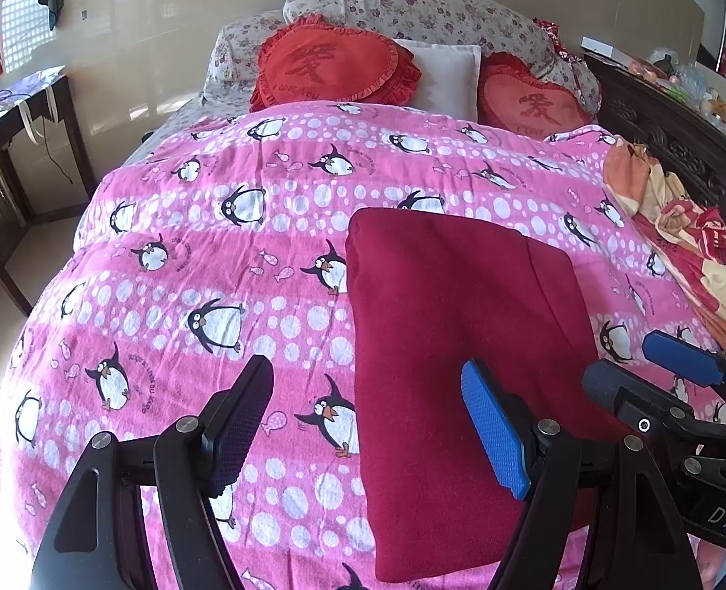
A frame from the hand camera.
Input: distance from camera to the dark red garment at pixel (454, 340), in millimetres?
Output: ~181 millimetres
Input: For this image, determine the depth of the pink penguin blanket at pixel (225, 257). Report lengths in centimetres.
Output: ~29.9 centimetres
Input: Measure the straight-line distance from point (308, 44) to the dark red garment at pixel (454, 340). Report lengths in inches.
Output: ~32.0 inches
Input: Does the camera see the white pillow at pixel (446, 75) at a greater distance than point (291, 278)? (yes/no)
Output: yes
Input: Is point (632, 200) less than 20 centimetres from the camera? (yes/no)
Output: no
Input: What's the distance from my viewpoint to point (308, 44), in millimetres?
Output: ~617 millimetres
